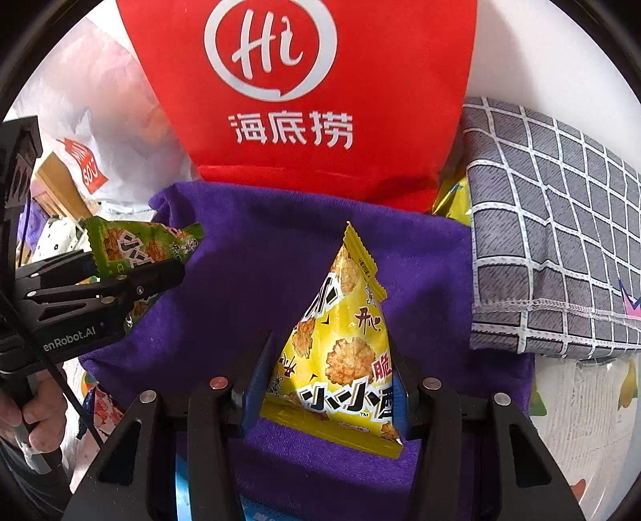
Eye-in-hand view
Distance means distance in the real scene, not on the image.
The distance from the spot at pixel x=444, y=286 to the spot at pixel x=176, y=382 is 22.0 centimetres.
Seen from the camera, the spot at pixel x=176, y=382 lies at a depth of 15.6 centimetres.
The actual distance between the spot at pixel x=185, y=333 and the spot at pixel x=262, y=469 is close to 12.2 centimetres.
The vector from the spot at pixel x=358, y=342 to the spot at pixel x=321, y=315 has a length of 1.7 centimetres.
The image puts the spot at pixel x=321, y=315 at a depth of 8.9 centimetres.
The camera's distance to the spot at pixel x=358, y=342 comes out to 8.3 centimetres.
